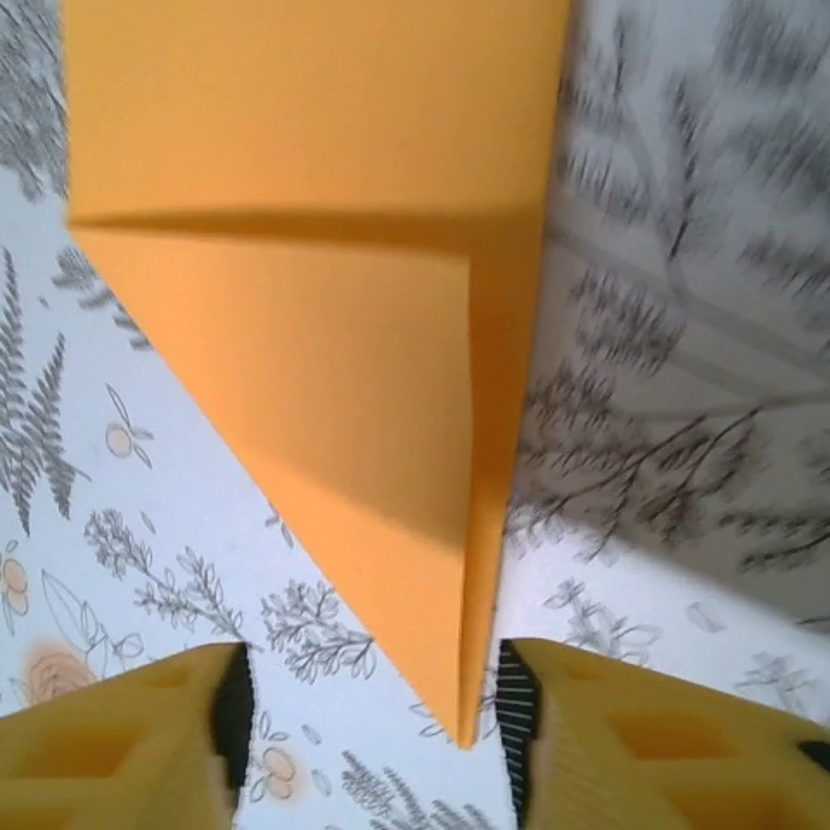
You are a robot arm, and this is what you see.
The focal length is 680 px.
From the wrist camera view, how far is the paper at [381, 346] from the fingertips? I need it in inches. 2.1 in.
